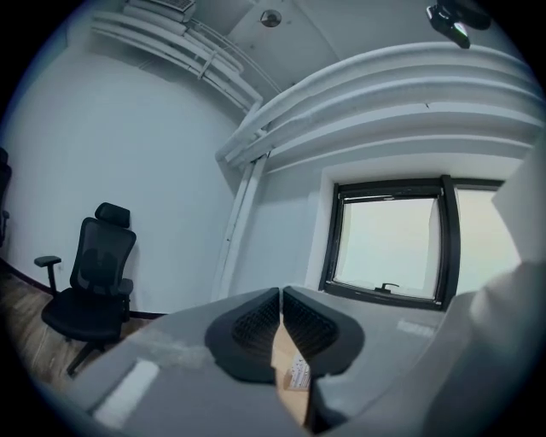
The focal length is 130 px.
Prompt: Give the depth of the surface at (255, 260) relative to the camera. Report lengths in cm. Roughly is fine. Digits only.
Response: 117

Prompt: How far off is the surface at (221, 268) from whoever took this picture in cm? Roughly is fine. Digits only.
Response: 113

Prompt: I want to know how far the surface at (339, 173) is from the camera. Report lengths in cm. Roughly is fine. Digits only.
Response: 95

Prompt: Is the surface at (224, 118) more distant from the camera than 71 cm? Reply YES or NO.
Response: YES

